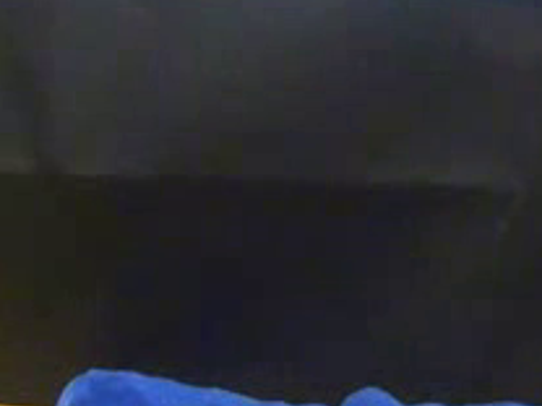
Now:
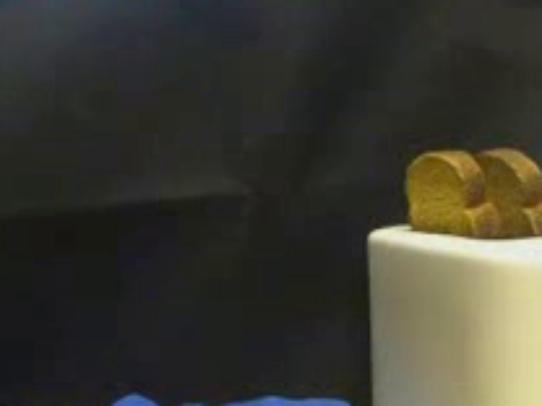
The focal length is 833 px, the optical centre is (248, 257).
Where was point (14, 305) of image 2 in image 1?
[253, 278]
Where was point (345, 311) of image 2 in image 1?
out of view
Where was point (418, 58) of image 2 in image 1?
out of view
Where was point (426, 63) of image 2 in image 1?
out of view
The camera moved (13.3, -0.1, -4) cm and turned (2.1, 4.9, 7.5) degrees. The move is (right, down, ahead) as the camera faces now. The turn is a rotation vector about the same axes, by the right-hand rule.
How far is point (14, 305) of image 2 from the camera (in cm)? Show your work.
Same point in image 1: (253, 278)
Lens distortion: too large to triangulate
Estimated depth ~ 60.3 cm
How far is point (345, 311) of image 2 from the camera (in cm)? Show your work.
Same point in image 1: out of view, so can't triangulate
Estimated depth ~ 63.3 cm
